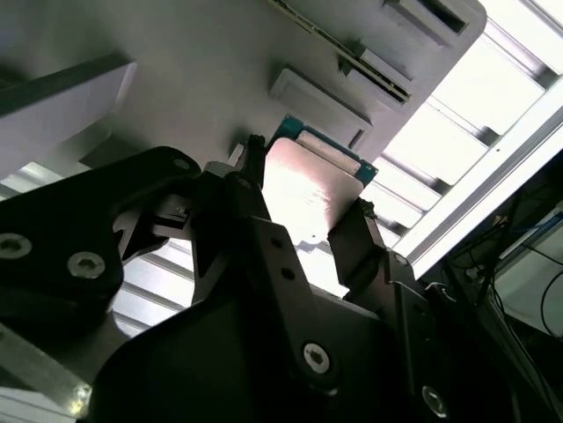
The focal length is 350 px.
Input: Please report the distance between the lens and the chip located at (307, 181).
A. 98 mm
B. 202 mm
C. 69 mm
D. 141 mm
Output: D
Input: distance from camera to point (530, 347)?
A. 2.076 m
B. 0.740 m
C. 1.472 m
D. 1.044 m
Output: C
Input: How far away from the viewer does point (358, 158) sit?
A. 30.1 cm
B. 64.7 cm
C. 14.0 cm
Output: C
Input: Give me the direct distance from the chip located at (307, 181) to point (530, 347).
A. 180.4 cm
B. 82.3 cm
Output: A
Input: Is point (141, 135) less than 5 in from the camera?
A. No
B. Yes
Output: A
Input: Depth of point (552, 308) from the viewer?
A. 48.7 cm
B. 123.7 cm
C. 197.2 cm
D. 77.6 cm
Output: B
